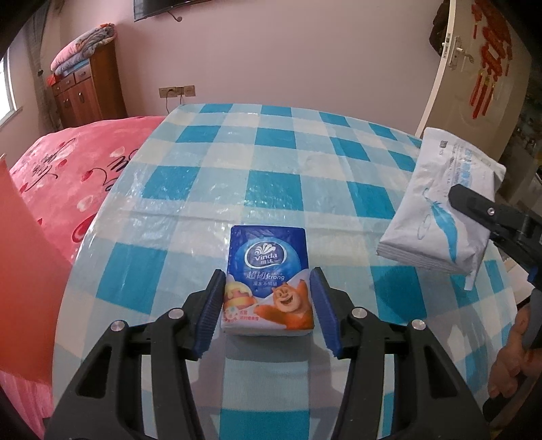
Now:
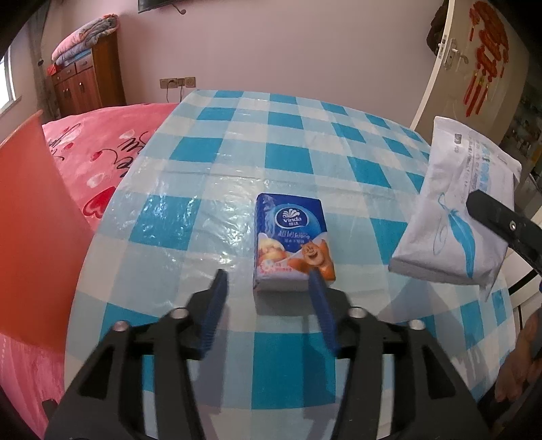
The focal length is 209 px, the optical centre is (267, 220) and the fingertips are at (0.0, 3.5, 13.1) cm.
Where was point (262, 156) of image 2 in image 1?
[243, 187]
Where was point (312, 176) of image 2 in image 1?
[301, 214]
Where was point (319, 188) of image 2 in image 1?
[309, 230]
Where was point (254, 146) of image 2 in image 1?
[236, 174]
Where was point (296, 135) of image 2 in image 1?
[286, 157]
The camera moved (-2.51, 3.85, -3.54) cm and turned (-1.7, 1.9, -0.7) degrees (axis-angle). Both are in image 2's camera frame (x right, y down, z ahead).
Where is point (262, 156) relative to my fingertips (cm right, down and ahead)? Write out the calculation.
Match in image 1: (243, 187)
Lens distortion: small
Without the rotation = (243, 187) rotated by (1.7, -1.9, 0.7) degrees = (236, 180)
Parallax in x = 236 − 262 = -26 px
Pixels from centre = 236 − 267 = -31 px
Depth = (focal length × move right − pixels from centre × move ahead) ÷ parallax = (209 × (-2.51) − (-31) × (-3.54)) ÷ (-26) = (-524.59 − 109.74) ÷ (-26) = -634.33 ÷ (-26) = 24.4 cm
Right of the camera ≈ -0.7 cm
Down from the camera ≈ -7.8 cm
Offset = (right, down, depth) − fingertips = (-0.7, -7.8, 24.4) − (0.0, 3.5, 13.1) = (-0.7, -11.3, 11.3) cm
Between the fingers? no
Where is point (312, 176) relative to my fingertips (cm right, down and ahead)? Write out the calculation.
Match in image 1: (301, 214)
Lens distortion: small
Without the rotation = (301, 214) rotated by (1.7, -1.9, 0.7) degrees = (294, 208)
Parallax in y = 208 − 176 = 32 px
Pixels from centre = 208 − 220 = -12 px
Depth = (focal length × move down − pixels from centre × move ahead) ÷ parallax = (209 × 3.85 − (-12) × (-3.54)) ÷ 32 = (804.65 − 42.48) ÷ 32 = 762.17 ÷ 32 = 23.8 cm
Right of the camera ≈ 5.2 cm
Down from the camera ≈ -5.2 cm
Offset = (right, down, depth) − fingertips = (5.2, -5.2, 23.8) − (0.0, 3.5, 13.1) = (5.2, -8.7, 10.7) cm
Between the fingers? no
